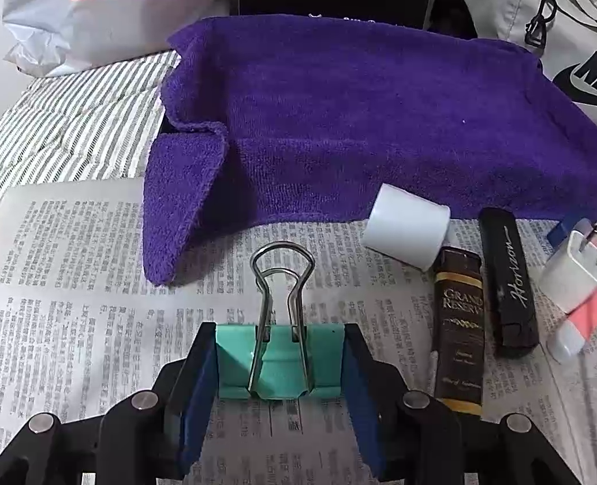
(1) I want to know how far the spot at (45, 391) is from the camera. Report lengths in centimetres.
Solution: 10.0 cm
(2) How far away from the viewer does the spot at (174, 380) sit in centimetres?
Solution: 8.1 cm
(3) What's farther from the viewpoint: the spot at (461, 73) or the spot at (288, 155)?
Solution: The spot at (461, 73)
(4) So how far away from us is the spot at (335, 60) in this picture in centimetres?
Solution: 27.7 cm
(5) The spot at (223, 470) is it farther from camera than the spot at (265, 306)? Return a boolean.
Solution: False
(6) Length of the straight line joining the spot at (265, 306) and the spot at (174, 380) in centimetres?
Solution: 5.2 cm
